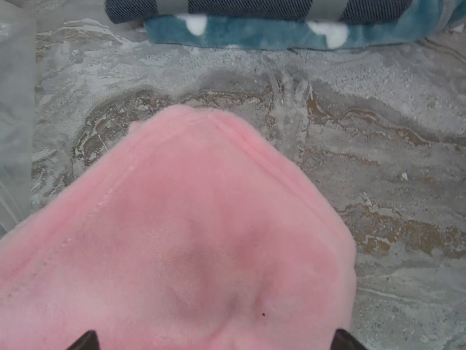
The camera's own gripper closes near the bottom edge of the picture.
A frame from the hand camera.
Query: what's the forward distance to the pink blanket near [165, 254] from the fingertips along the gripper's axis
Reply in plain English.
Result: Depth-wise, along the approach, the pink blanket near [165, 254] lies in front of the fingers by 7.1 cm.
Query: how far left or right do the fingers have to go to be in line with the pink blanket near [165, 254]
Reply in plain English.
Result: The left-right offset of the pink blanket near [165, 254] with respect to the end effector is 3.7 cm to the left.
